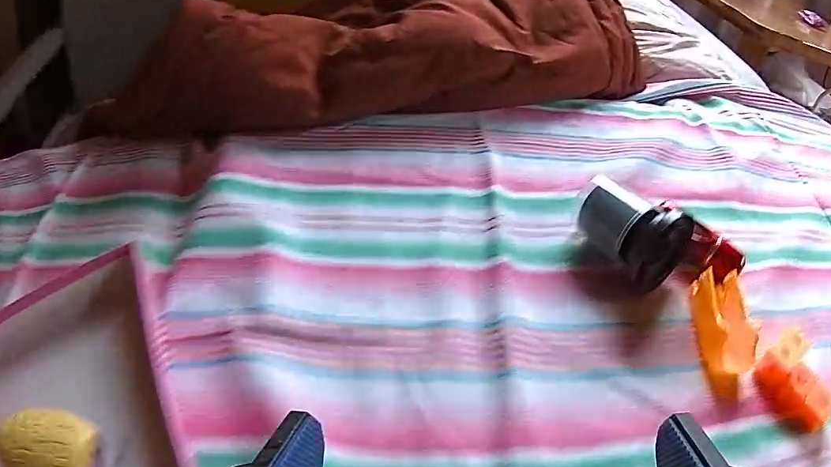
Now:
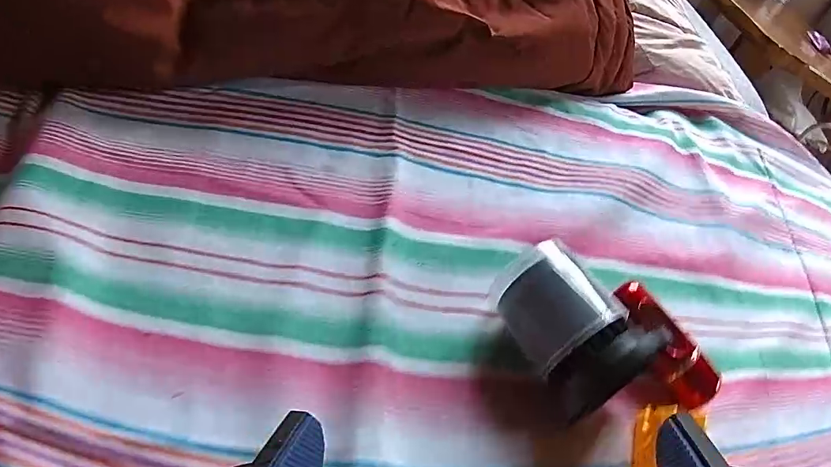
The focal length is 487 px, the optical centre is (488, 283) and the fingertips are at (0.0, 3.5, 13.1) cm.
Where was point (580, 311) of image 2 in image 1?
[627, 210]
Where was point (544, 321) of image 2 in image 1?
[608, 223]
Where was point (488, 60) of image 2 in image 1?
[535, 83]
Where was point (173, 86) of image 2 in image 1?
[316, 125]
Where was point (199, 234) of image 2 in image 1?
[368, 209]
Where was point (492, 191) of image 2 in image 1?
[560, 165]
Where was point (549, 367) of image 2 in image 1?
[617, 247]
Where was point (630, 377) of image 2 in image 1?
[676, 256]
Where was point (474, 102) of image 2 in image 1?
[532, 113]
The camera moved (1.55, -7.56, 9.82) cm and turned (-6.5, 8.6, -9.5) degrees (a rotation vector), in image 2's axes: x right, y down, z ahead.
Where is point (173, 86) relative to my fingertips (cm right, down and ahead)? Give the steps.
Same point in image 1: (316, 125)
Lens distortion: too large to triangulate
Depth by eye ~ 20.3 cm
Right of the camera ~ -16.7 cm
Down from the camera ~ -10.5 cm
From the fingertips = (right, down, depth) - fingertips = (-16.7, -10.5, 20.3) - (0.0, 3.5, 13.1) = (-16.7, -14.0, 7.2) cm
Between the fingers? no
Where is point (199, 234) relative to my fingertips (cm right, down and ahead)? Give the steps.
Same point in image 1: (368, 209)
Lens distortion: large, but it mostly cancels out here
Corrected for the turn = (368, 209) rotated by (6.5, -8.6, 9.5) degrees = (303, 119)
Parallax in y = 119 - 234 = -115 px
Pixels from centre = 119 - 283 = -164 px
Depth = (focal length * move down - pixels from centre * move ahead) / parallax = (487 * (-7.56) - (-164) * 9.82) / (-115) = (-3681.72 - (-1610.48)) / (-115) = -2071.24 / (-115) = 18.0 cm
Right of the camera ~ -12.3 cm
Down from the camera ~ -2.1 cm
From the fingertips = (right, down, depth) - fingertips = (-12.3, -2.1, 18.0) - (0.0, 3.5, 13.1) = (-12.3, -5.6, 4.9) cm
Between the fingers? no
